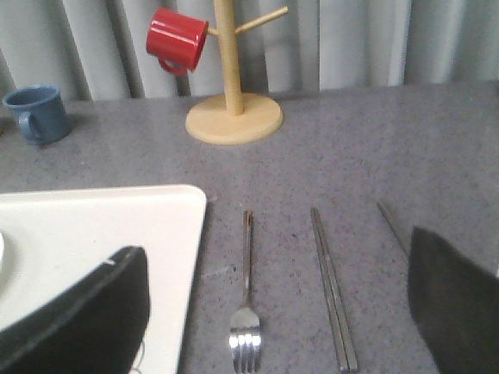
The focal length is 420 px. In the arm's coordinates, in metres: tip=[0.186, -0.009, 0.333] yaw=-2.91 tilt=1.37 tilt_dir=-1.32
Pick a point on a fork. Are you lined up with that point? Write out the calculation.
Fork: pixel (244, 321)
Where the gripper would land if lowered straight down: below the picture
Offset right in the picture ≈ -0.049 m
Offset up in the picture ≈ 0.147 m
Picture right, in the arm's axes = (cos(yaw), sin(yaw)) = (cos(-2.91), sin(-2.91)) = (-0.973, -0.230)
Picture up, in the arm's axes = (-sin(yaw), cos(yaw)) = (0.230, -0.973)
Move = offset right · picture right + offset up · picture up = -0.049 · (-0.973, -0.230) + 0.147 · (0.230, -0.973) = (0.081, -0.132) m
New position = tip + move = (0.186, -0.009) + (0.081, -0.132) = (0.267, -0.141) m
Length of the move = √(0.081² + (-0.132)²) = 0.155 m
Lined up (within 0.02 m)? 0.155 ≥ 0.02, so no
